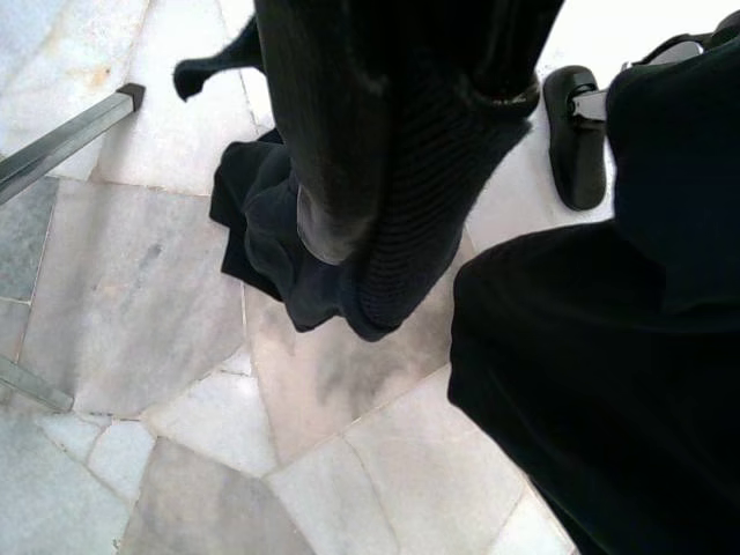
Q: Depth estimate for the spot at pixel [169, 293], please.
A: The distance from the camera to the spot at pixel [169, 293] is 24.8 inches.
Q: How much distance lies between the spot at pixel [436, 428] and the spot at pixel [251, 354], point to point?
A: Measured in 3D, the distance from the spot at pixel [436, 428] to the spot at pixel [251, 354] is 11.2 inches.
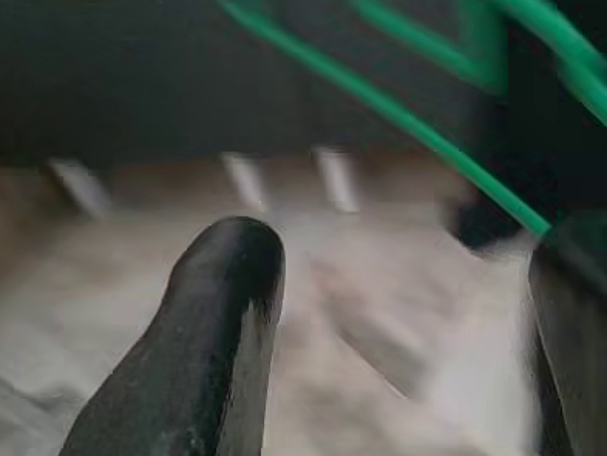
Q: Depth estimate for the spot at pixel [178, 2], please.
A: The distance from the camera to the spot at pixel [178, 2] is 35.1 inches.
Q: How much distance lies between the spot at pixel [584, 439] and the spot at pixel [328, 328], point to point?
A: Measured in 3D, the distance from the spot at pixel [584, 439] to the spot at pixel [328, 328] is 37.4 inches.
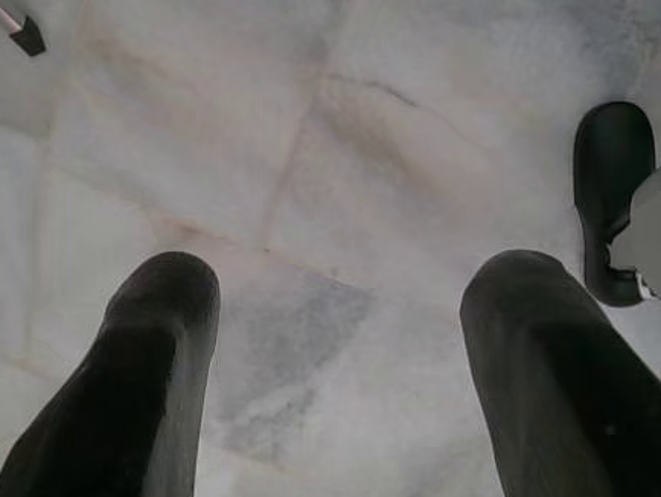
Q: Depth estimate for the spot at pixel [5, 316], please.
A: The distance from the camera to the spot at pixel [5, 316] is 29.0 inches.
Q: How much distance lies between the spot at pixel [628, 58] and the spot at pixel [15, 188], point to point?
A: Measured in 3D, the distance from the spot at pixel [628, 58] to the spot at pixel [15, 188] is 25.8 inches.
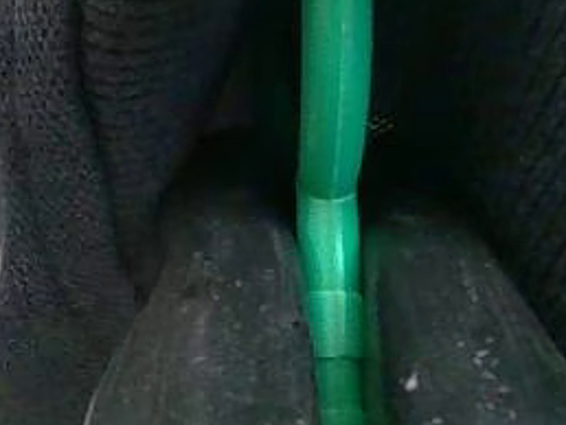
Q: Depth estimate for the spot at pixel [347, 388], please.
A: The distance from the camera to the spot at pixel [347, 388] is 2.8 inches.
Q: How much distance lies between the spot at pixel [77, 211] and the spot at pixel [240, 228], point to point?
A: Measured in 3D, the distance from the spot at pixel [77, 211] to the spot at pixel [240, 228] is 0.7 inches.
